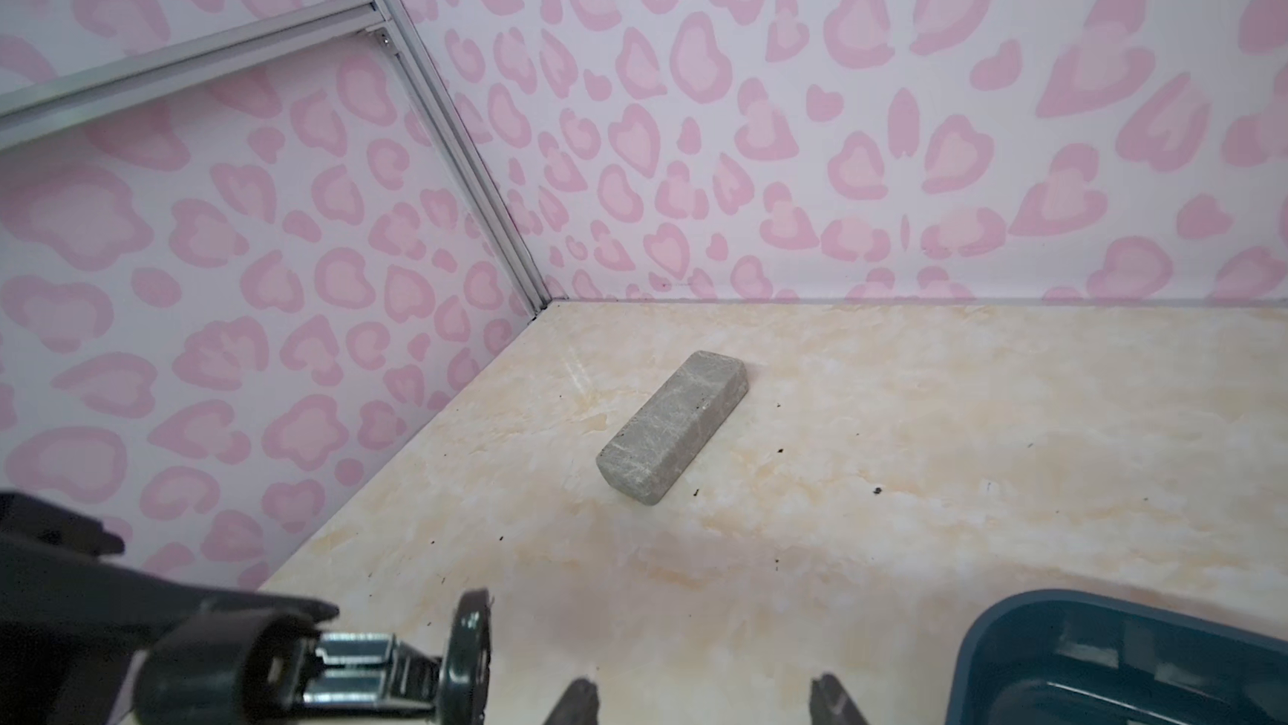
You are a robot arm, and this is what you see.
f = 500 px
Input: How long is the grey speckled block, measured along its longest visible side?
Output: approximately 16.2 cm
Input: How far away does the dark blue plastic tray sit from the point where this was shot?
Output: approximately 24.8 cm
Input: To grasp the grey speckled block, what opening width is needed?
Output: approximately 6.8 cm
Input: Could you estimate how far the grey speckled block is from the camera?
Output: approximately 44.3 cm
